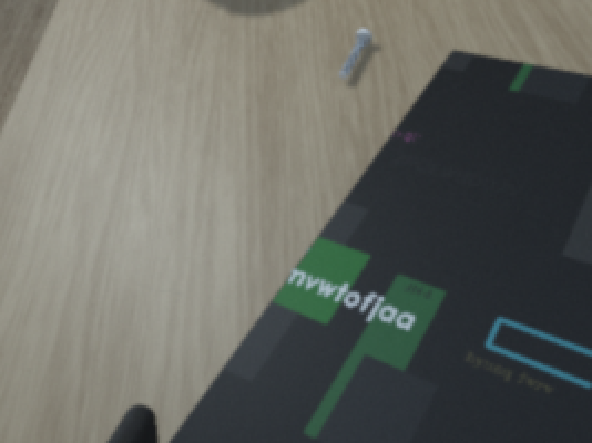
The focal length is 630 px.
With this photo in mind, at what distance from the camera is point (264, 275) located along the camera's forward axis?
216 mm

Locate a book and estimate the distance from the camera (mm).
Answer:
[493,386], 137 mm

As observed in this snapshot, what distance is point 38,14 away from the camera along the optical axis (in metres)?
2.313

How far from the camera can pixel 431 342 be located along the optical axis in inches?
5.82

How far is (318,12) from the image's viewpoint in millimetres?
317

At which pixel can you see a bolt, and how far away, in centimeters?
(355, 52), 27.8 centimeters

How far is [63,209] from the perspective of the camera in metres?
0.263
